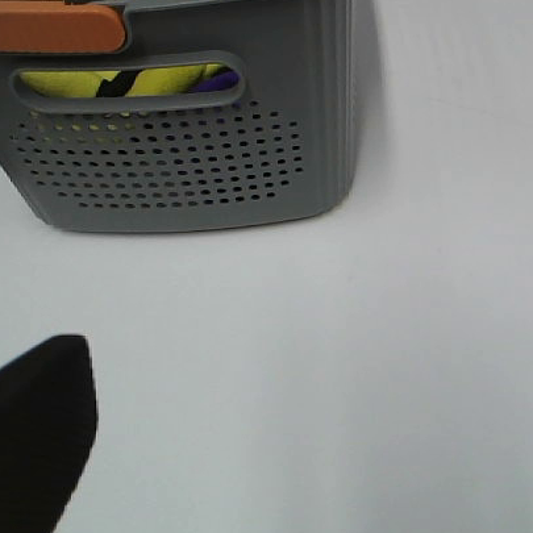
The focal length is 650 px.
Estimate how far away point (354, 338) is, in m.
0.384
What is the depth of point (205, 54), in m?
0.315
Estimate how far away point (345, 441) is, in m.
0.347
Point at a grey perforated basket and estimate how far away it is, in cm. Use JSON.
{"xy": [190, 142], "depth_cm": 36.6}
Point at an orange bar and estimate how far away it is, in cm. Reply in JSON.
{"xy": [24, 26], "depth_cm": 29.3}
